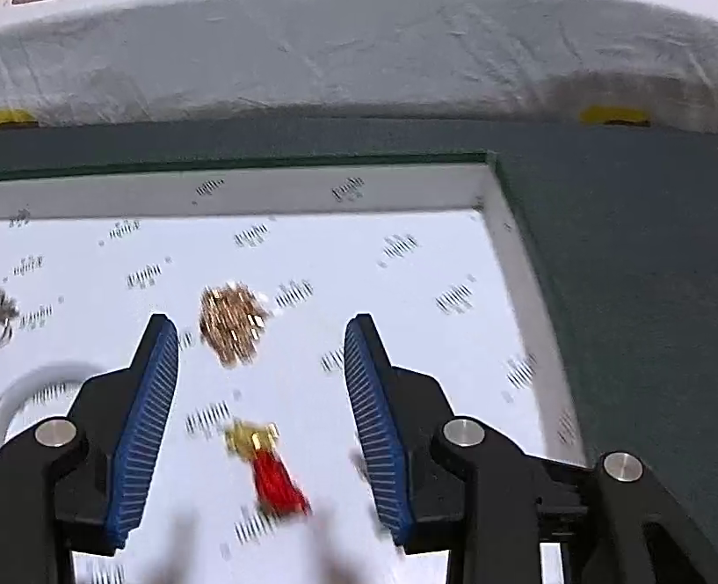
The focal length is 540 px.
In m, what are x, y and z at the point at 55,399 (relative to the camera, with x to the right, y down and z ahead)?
(-0.125, 0.051, 0.202)

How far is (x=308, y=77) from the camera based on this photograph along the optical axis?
1.340 ft

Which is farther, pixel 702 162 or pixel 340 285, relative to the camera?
pixel 702 162

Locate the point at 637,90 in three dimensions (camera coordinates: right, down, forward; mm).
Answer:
(250, -159, 404)

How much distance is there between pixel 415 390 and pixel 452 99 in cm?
36.4

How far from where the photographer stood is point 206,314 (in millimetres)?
234

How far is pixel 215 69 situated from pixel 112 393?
15.15 inches

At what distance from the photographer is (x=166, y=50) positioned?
40.1 cm

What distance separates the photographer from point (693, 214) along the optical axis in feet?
1.005

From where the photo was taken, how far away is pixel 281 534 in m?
0.172

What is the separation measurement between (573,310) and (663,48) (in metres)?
0.296

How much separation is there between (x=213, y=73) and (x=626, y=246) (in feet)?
1.114

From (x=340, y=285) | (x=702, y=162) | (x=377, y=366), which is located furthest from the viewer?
(x=702, y=162)

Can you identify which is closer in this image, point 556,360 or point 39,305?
point 556,360

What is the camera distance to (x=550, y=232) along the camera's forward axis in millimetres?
295

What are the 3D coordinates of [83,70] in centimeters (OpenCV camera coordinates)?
(-24.5, -19.4, 41.0)

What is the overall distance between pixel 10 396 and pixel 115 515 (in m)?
0.169

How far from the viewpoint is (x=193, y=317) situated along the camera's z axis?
239mm

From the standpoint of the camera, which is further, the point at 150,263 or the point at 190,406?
the point at 150,263

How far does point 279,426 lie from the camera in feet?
0.663

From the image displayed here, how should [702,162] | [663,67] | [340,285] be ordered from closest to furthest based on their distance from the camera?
[340,285], [702,162], [663,67]

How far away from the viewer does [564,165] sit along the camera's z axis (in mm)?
349

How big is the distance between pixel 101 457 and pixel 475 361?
0.172m
